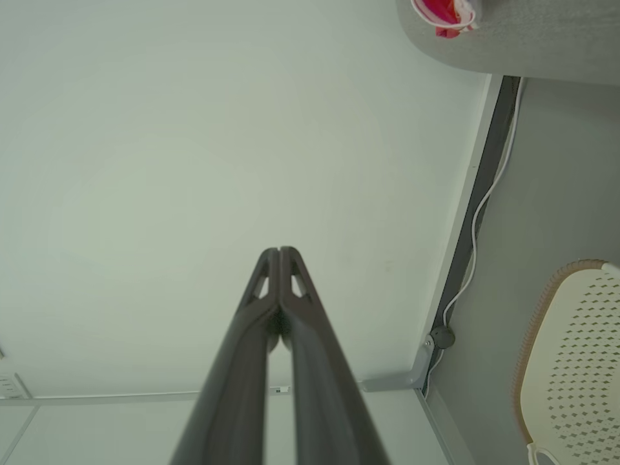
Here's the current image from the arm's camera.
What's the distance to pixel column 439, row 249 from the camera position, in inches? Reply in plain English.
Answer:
Pixel column 439, row 249 sits 30.3 in from the camera.
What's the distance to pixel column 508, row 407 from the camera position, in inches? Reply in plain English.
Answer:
Pixel column 508, row 407 sits 26.7 in from the camera.
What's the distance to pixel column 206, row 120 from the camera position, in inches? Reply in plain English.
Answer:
Pixel column 206, row 120 sits 21.8 in from the camera.
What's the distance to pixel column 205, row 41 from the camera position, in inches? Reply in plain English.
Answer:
Pixel column 205, row 41 sits 19.4 in from the camera.
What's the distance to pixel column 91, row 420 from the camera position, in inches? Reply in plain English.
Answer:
Pixel column 91, row 420 sits 30.7 in from the camera.
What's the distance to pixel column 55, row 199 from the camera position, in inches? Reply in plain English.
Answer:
Pixel column 55, row 199 sits 22.4 in from the camera.
